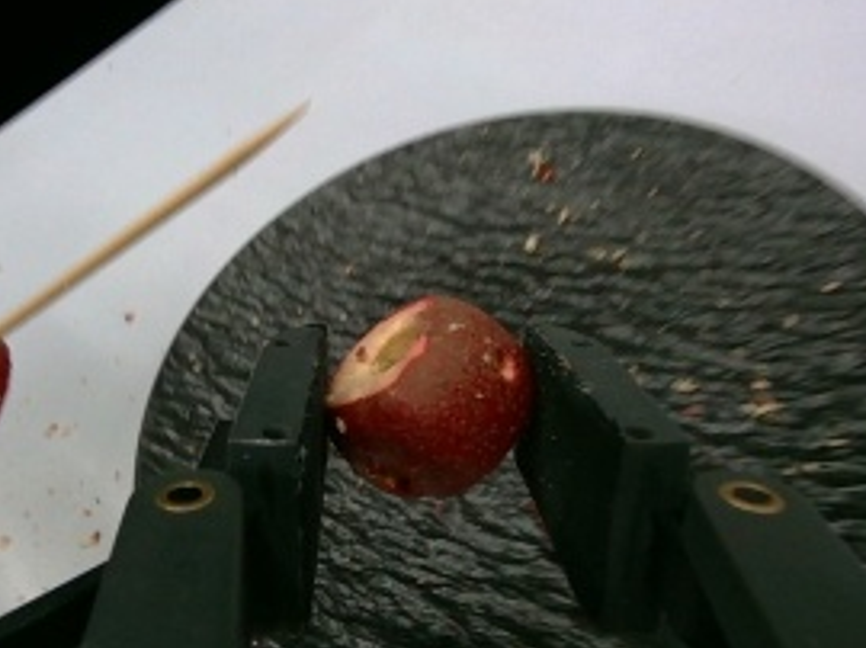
3D dist the thin wooden skewer at (267, 136) to the fruit at (431, 380) (mm): 279
width across the fruit at (431, 380) (mm): 27
farther one between the fruit at (431, 380) and the black plate: black plate
